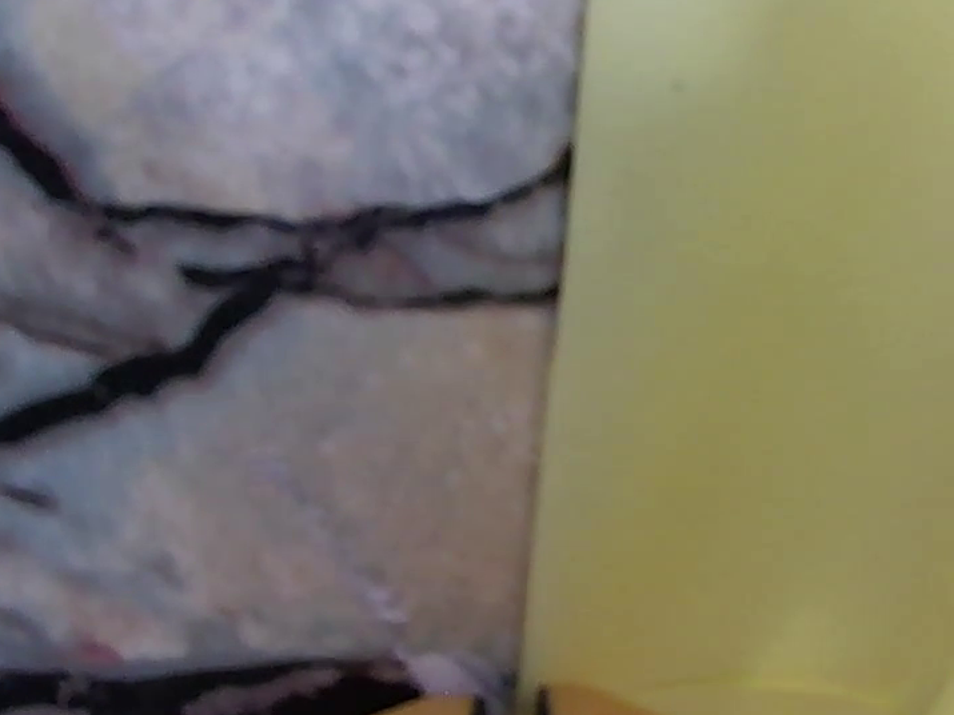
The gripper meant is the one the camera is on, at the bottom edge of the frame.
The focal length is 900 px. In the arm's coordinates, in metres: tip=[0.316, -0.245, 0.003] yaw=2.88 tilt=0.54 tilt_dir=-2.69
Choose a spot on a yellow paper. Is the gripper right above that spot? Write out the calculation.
Yellow paper: at (895, 156)
Spot straight below the gripper: (464, 690)
Gap right in the picture ≈ 0.054 m
Gap up in the picture ≈ 0.059 m
Picture right, in the arm's axes = (cos(yaw), sin(yaw)) = (cos(2.88), sin(2.88)) = (-0.966, 0.259)
Picture up, in the arm's axes = (-sin(yaw), cos(yaw)) = (-0.259, -0.966)
Move = gap right × picture right + gap up × picture up = 0.054 × (-0.966, 0.259) + 0.059 × (-0.259, -0.966) = (-0.067, -0.043) m
New position = tip + move = (0.316, -0.245) + (-0.067, -0.043) = (0.249, -0.288) m
Distance to move = √((-0.067)² + (-0.043)²) = 0.080 m
Lined up (within 0.02 m)? 0.080 ≥ 0.02, so no
